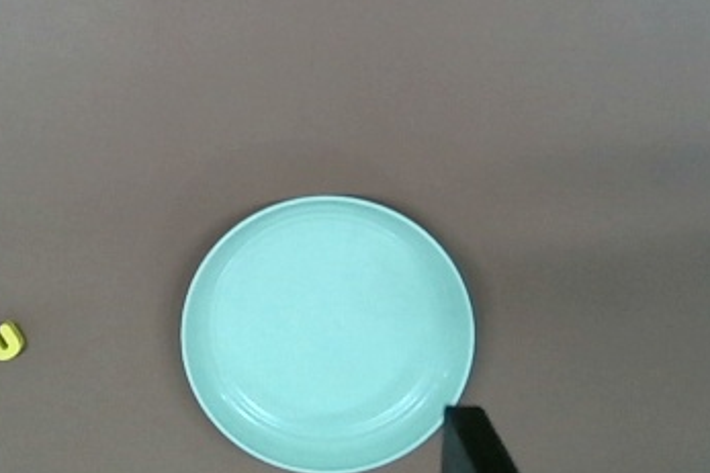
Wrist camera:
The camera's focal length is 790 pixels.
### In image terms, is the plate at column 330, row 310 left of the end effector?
No

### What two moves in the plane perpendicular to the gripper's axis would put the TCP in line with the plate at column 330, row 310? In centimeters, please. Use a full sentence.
The alignment correction needed for the plate at column 330, row 310 in the end effector's frame is 5.7 centimeters right and 10.8 centimeters down.

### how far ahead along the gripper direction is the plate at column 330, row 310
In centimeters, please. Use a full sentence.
The approach-axis offset between the TCP and the plate at column 330, row 310 is 38.0 centimeters.

